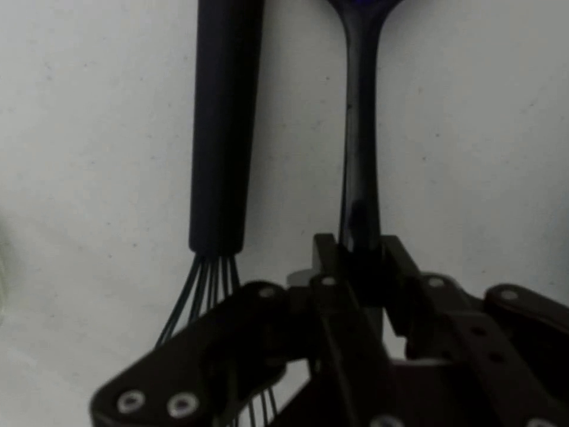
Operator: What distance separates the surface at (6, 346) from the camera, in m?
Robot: It's about 0.192 m away.
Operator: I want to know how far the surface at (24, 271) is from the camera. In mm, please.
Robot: Somewhere near 183 mm.
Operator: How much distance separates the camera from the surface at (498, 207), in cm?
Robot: The depth is 18.9 cm.
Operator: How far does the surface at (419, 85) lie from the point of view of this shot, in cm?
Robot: I'd estimate 17.4 cm.
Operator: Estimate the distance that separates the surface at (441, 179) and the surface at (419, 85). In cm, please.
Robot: 4.0 cm
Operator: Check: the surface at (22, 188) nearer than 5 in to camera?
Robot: No
